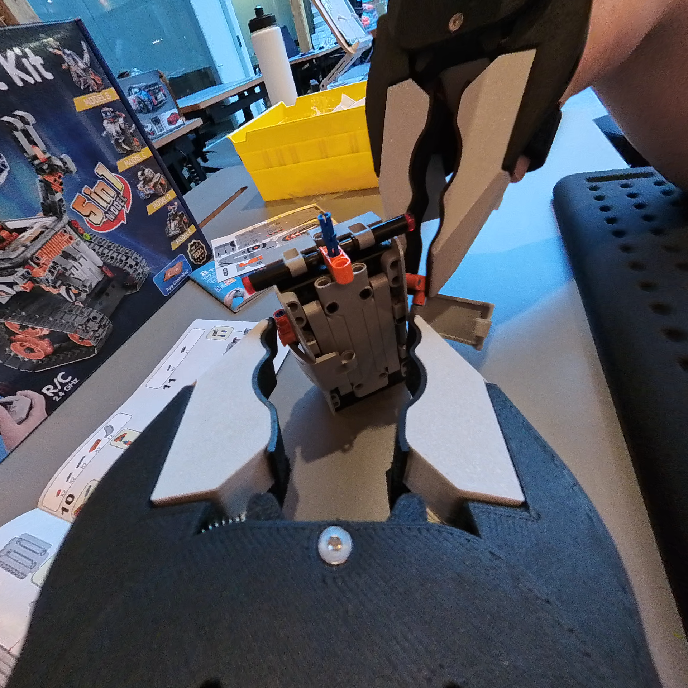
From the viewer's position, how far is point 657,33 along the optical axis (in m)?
0.154

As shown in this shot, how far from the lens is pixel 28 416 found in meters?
0.242

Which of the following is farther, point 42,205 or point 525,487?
point 42,205

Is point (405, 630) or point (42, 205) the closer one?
point (405, 630)

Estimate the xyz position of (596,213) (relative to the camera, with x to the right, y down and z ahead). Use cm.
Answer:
(21.7, -11.2, 24.8)

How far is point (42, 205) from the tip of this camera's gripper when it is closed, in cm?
27.1

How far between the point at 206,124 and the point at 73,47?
236.9cm

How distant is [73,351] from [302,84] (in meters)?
4.858

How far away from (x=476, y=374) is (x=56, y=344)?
33.5cm

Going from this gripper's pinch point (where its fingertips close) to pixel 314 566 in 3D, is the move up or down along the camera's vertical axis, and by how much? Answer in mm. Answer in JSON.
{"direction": "down", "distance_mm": 51}

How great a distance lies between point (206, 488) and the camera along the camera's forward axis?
63mm

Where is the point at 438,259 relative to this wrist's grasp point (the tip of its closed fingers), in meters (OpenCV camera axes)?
(0.048, -0.029, -0.006)

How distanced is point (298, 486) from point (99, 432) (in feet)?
0.557

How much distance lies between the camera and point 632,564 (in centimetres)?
12.0

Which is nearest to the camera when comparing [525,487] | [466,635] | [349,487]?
[466,635]

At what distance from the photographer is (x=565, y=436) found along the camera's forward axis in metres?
0.158

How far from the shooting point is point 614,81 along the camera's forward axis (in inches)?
7.08

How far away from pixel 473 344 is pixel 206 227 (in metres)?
0.484

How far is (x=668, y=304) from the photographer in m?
0.175

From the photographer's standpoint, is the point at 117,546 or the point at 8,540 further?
the point at 8,540

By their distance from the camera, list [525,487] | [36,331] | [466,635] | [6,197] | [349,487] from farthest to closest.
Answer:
[36,331]
[6,197]
[349,487]
[525,487]
[466,635]

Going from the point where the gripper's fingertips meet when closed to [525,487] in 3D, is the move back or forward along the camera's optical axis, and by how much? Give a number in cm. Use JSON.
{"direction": "back", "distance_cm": 9.0}

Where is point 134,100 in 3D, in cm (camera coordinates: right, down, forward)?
(-112.3, -130.4, 154.6)

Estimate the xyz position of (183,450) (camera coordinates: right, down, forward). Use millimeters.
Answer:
(-39, 26, 71)

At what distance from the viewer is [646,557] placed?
0.121m

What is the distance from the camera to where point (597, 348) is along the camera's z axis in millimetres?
188

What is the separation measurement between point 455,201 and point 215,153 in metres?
5.024
